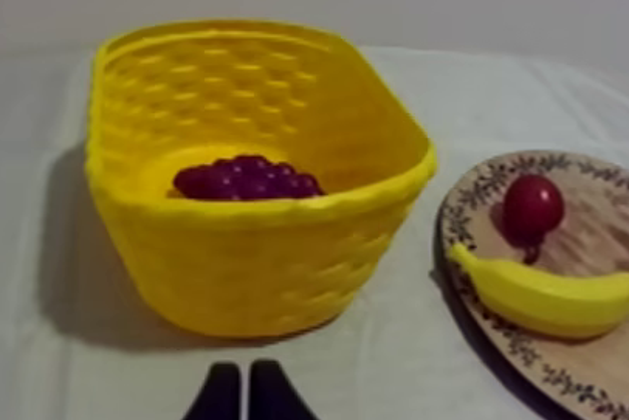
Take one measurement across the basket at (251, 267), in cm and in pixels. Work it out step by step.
Actual size ~ 17.6 cm
Edge pixels: (87, 179), (431, 179)
Size in the image = 431 - 87 = 344 px
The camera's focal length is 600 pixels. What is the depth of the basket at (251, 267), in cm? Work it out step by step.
Depth = focal length * actual size / size in the image = 600 * 17.6 / 344 = 30.7 cm
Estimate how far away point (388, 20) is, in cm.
67.1
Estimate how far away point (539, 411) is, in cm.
32.0
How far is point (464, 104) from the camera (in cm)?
58.6
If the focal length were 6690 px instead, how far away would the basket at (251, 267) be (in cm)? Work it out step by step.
Depth = focal length * actual size / size in the image = 6690 * 17.6 / 344 = 342.3 cm
